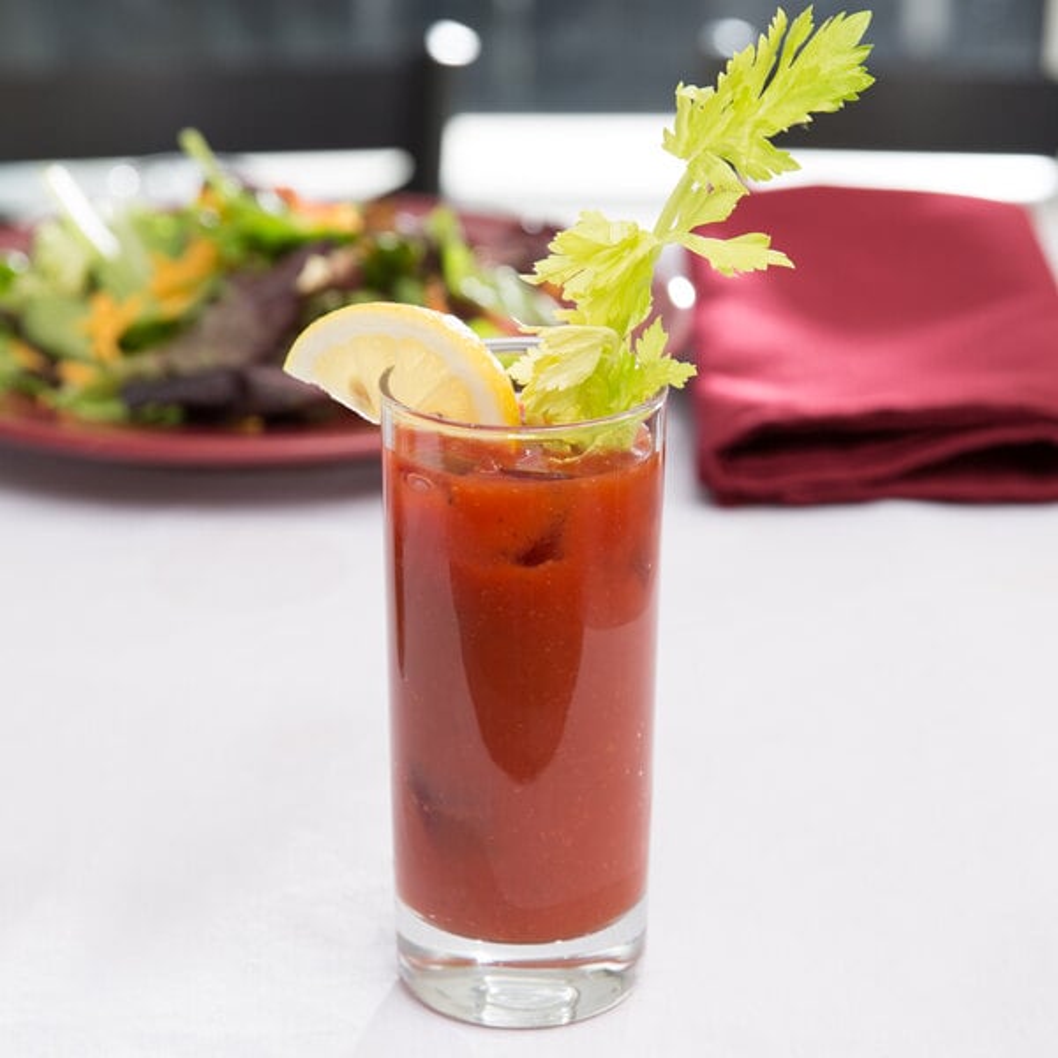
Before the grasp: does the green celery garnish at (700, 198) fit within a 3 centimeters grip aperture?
No
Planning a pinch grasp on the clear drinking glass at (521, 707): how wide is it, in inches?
2.4 inches
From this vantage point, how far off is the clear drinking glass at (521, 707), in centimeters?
64.1 centimeters
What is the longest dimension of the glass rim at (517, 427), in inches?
2.5 inches
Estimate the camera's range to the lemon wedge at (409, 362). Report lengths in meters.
0.638 meters
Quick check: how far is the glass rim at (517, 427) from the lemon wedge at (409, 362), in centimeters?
3.9 centimeters
